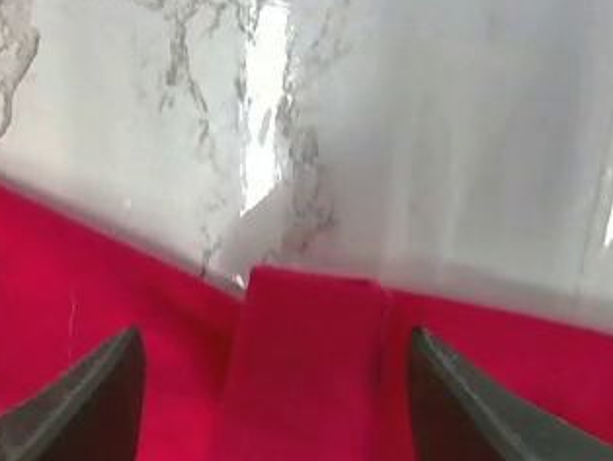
[INFO] sensor-to-spot at pixel x=30, y=440 distance: 9.1 cm
[INFO] depth at the spot at pixel x=301, y=245: 16.9 cm
[INFO] range to the spot at pixel x=6, y=86: 17.5 cm
[INFO] the spot at pixel x=141, y=131 z distance from camera: 17.0 cm
[INFO] true distance the spot at pixel x=301, y=245 to the spot at pixel x=141, y=131: 4.4 cm
[INFO] range to the spot at pixel x=539, y=385: 15.6 cm
